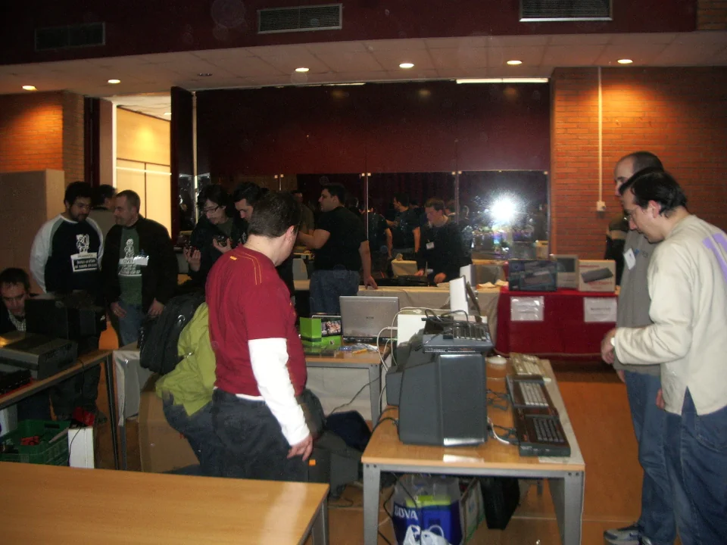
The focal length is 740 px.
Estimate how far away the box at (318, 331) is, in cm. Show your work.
Endpoints: (299, 331), (341, 331)
Actual size ≈ 23.9 cm
Apparent size = 341 − 299 = 42 px
Depth = focal length × actual size ÷ apparent size = 740 × 23.9 ÷ 42 = 421.1 cm
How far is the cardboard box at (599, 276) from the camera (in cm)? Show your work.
Endpoints: (578, 276), (615, 276)
Actual size ≈ 34.4 cm
Apparent size = 615 − 578 = 37 px
Depth = focal length × actual size ÷ apparent size = 740 × 34.4 ÷ 37 = 688.0 cm
